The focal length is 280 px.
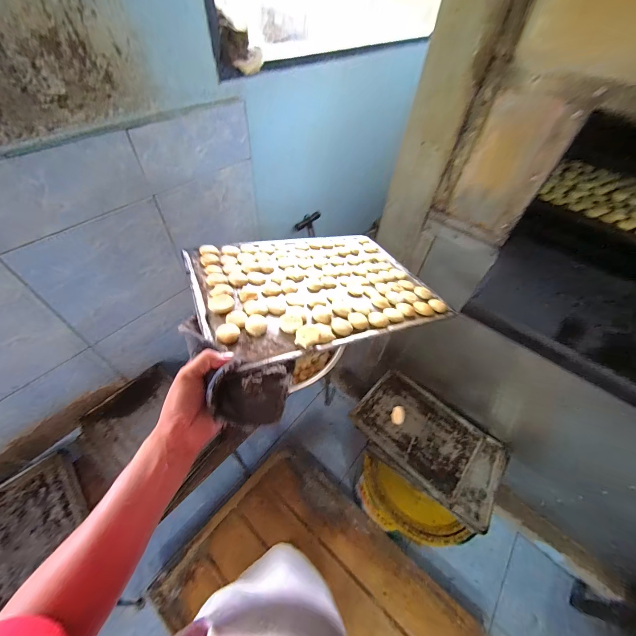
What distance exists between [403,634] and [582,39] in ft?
5.774

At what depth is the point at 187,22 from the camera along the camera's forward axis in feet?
2.421

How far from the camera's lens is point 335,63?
1.170 m

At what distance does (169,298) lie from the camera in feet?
3.656

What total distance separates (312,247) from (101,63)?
664 millimetres

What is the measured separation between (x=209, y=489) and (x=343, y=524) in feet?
2.169

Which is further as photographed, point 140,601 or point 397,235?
point 140,601

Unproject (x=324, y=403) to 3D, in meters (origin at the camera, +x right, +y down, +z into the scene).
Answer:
(0.040, 0.534, 1.758)

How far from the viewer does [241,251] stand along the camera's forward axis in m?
0.586

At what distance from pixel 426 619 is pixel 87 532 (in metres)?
1.400

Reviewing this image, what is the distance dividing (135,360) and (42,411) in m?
0.318

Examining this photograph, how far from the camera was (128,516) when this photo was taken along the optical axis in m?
0.306

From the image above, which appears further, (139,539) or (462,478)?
(462,478)

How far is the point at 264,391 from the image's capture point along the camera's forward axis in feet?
1.203

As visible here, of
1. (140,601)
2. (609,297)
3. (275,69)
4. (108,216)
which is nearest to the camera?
(609,297)

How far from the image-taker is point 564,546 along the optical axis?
1161 millimetres

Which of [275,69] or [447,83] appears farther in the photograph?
[275,69]

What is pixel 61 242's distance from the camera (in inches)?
30.58

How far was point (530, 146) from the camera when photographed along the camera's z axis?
560 millimetres

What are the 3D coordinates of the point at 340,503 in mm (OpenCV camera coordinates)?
(103, 854, 1297)

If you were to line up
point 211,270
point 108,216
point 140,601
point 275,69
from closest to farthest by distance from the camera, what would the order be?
1. point 211,270
2. point 108,216
3. point 275,69
4. point 140,601

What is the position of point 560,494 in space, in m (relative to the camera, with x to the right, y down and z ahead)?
(0.995, 0.724, 1.160)

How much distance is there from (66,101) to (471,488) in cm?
162.3
